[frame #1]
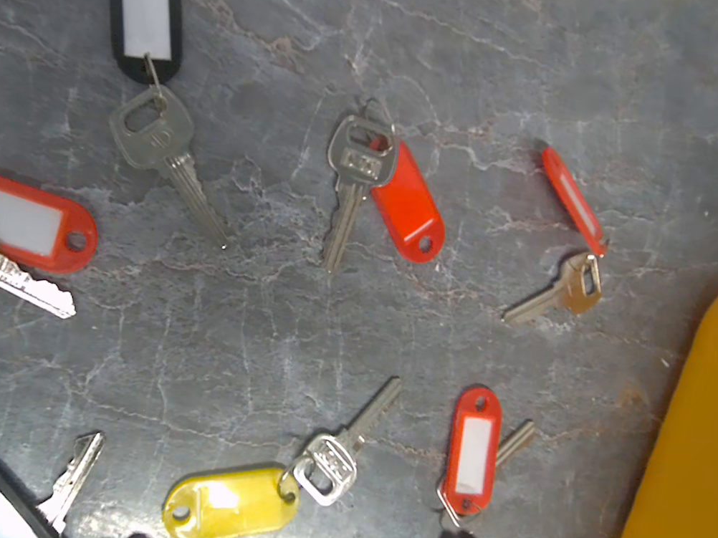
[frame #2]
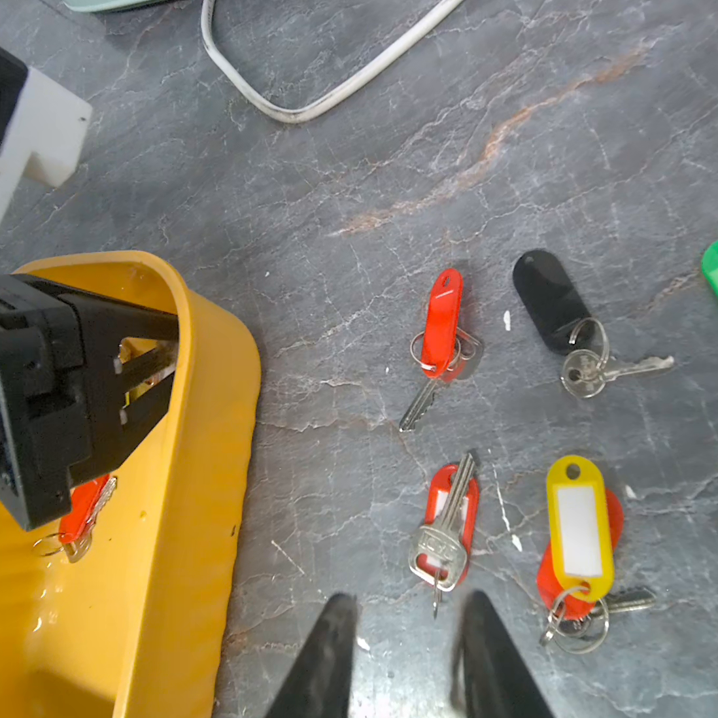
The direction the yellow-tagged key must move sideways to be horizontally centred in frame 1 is right.
